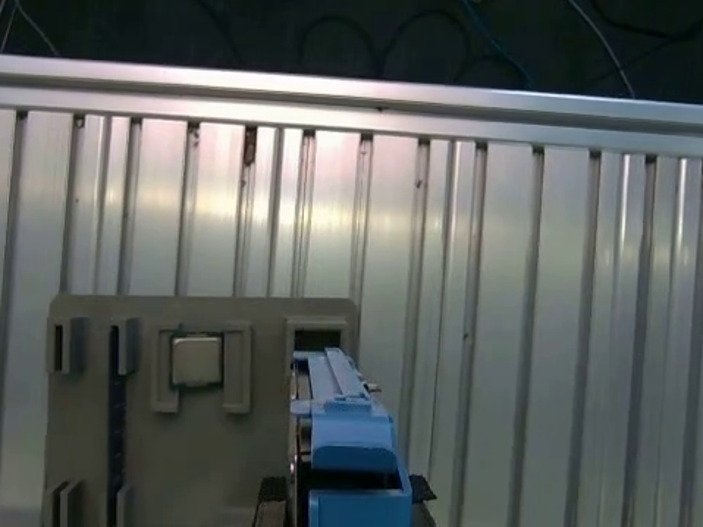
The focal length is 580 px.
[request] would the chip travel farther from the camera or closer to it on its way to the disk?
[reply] closer
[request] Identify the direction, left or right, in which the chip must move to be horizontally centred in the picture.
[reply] right
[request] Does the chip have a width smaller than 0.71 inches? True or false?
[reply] false
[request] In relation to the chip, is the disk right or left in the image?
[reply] right
